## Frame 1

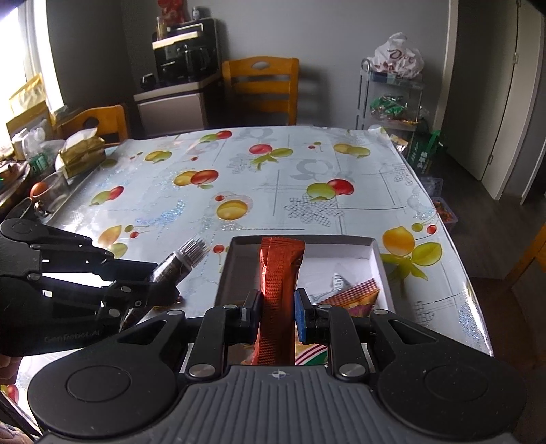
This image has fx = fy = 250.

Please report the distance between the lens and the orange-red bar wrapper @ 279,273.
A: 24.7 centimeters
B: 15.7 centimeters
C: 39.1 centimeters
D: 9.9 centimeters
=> B
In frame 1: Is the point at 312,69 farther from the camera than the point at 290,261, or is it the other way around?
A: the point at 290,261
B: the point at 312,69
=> B
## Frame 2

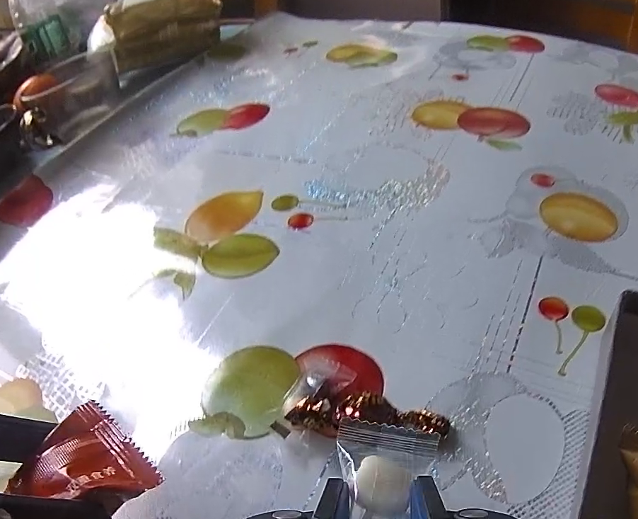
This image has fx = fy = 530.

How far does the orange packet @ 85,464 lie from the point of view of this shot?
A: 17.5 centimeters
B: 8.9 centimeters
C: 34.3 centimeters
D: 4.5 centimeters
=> A
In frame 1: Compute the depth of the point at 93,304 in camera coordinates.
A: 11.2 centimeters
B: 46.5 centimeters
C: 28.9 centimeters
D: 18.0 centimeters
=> A
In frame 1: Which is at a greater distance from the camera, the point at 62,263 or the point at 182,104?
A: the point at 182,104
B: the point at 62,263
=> A
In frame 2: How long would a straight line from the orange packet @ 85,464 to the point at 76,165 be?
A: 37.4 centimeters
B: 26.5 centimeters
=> A
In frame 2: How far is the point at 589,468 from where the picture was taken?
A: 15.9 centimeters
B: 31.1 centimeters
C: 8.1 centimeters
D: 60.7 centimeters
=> A
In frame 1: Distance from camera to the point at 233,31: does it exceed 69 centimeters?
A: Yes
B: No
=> A
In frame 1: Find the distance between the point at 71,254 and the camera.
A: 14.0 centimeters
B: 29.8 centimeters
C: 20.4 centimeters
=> A
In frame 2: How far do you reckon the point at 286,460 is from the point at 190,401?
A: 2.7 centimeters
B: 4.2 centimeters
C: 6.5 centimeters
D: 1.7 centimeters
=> C
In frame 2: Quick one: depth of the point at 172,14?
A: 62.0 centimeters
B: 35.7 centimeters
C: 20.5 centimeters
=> A
